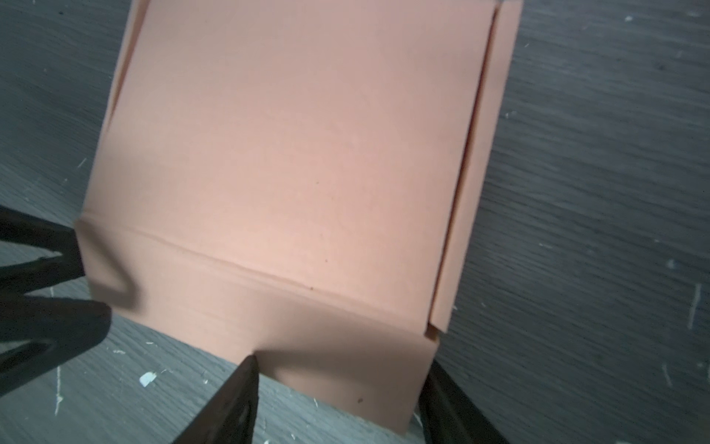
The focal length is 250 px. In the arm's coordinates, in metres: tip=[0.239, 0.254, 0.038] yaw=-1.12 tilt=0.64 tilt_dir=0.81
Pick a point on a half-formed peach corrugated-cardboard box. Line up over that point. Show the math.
Half-formed peach corrugated-cardboard box: at (274, 224)
Where the gripper would land: (336, 366)
Offset right in the image ≈ -0.016 m
Offset up in the image ≈ 0.050 m
Image right, in the arm's axes = (cos(yaw), sin(yaw)) = (cos(-1.12), sin(-1.12)) = (0.436, -0.900)
Image up, in the arm's axes = (-sin(yaw), cos(yaw)) = (0.900, 0.436)
Move = offset right × image right + offset up × image up = -0.016 × (0.436, -0.900) + 0.050 × (0.900, 0.436) = (0.038, 0.036) m
New position = tip + move = (0.239, 0.254) + (0.038, 0.036) = (0.277, 0.290) m
Distance to move = √(0.038² + 0.036²) = 0.052 m
Lined up before the move (within 0.02 m)? 0.052 ≥ 0.02, so no
